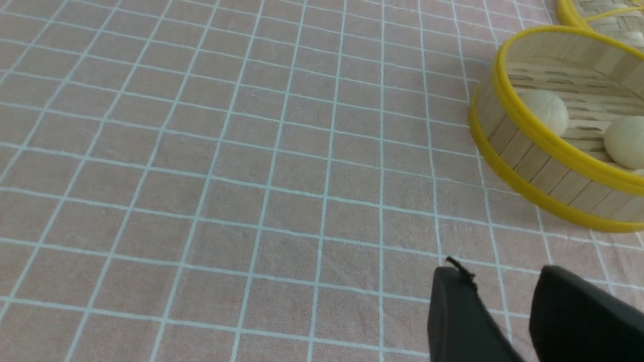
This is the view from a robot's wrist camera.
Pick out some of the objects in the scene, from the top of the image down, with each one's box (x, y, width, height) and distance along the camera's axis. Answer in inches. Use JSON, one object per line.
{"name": "yellow rimmed round basket", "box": [469, 26, 175, 207], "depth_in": 20.3}
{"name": "white egg", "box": [520, 90, 49, 46], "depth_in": 15.8}

